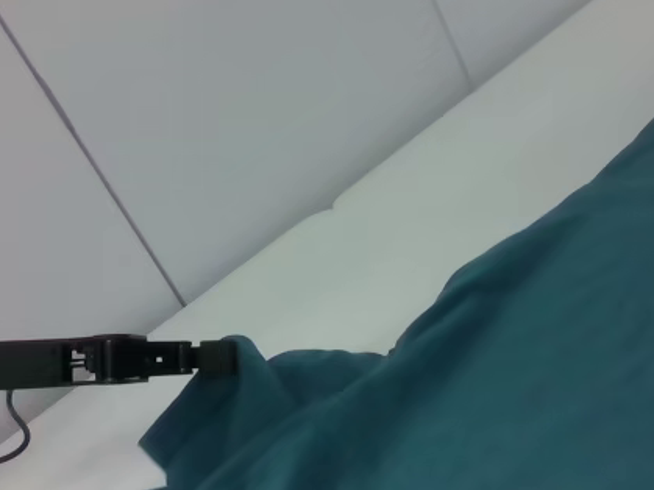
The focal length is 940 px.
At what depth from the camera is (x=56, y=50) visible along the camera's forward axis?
0.784m

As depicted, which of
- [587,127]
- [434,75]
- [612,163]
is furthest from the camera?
[434,75]

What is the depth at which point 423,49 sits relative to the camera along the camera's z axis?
37.65 inches

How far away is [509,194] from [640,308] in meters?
0.238

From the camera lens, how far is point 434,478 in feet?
1.350

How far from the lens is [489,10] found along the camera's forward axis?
3.244 feet

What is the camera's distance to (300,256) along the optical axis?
31.65 inches

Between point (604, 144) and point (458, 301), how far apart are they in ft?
0.685

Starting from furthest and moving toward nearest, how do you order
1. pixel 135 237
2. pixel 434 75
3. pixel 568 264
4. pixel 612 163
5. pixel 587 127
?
pixel 434 75, pixel 135 237, pixel 587 127, pixel 612 163, pixel 568 264

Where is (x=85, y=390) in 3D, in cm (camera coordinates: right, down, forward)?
(-20.0, 12.1, 78.0)

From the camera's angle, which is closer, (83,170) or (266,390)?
(266,390)

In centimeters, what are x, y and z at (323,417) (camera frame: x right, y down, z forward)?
(-0.2, 8.8, 48.1)

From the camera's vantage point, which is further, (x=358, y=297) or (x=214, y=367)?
(x=358, y=297)

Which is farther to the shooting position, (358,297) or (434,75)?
(434,75)

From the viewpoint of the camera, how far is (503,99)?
89.8 centimetres

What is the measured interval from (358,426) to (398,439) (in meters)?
0.027

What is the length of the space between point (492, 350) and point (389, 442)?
0.079 m

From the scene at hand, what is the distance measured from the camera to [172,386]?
27.29 inches

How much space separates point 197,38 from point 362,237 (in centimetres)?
23.9

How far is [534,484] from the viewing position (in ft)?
1.246

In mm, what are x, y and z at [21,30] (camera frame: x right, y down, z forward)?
(-245, -171, 767)

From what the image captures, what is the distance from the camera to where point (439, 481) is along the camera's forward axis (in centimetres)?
40.8

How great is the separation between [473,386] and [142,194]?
18.39 inches
